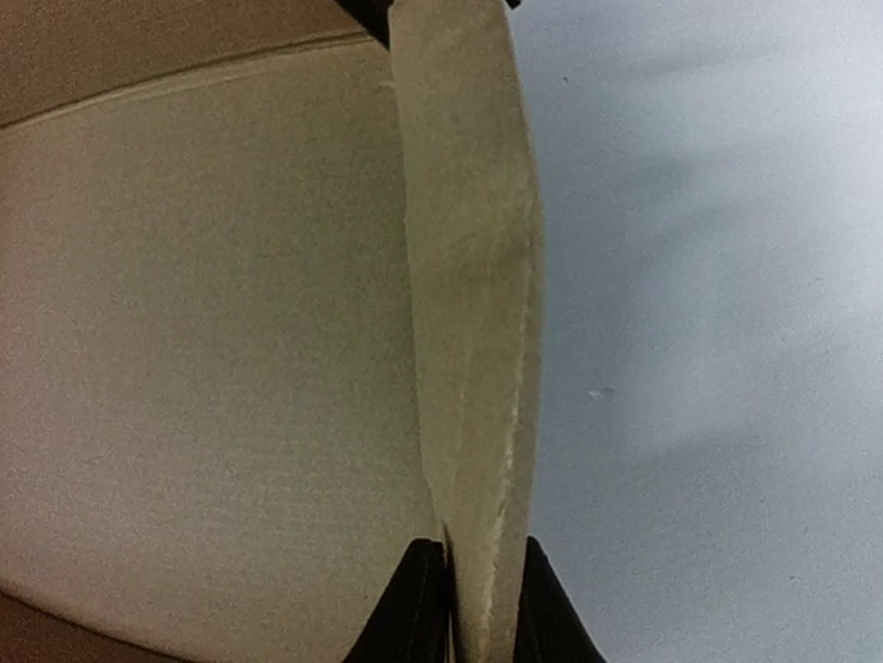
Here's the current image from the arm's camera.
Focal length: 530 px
**distance camera the cardboard @ (x=270, y=218)
In cm, please.**
13.1 cm.

**Is the cardboard @ (x=270, y=218) further left than the gripper is? Reply YES or NO.**
YES.

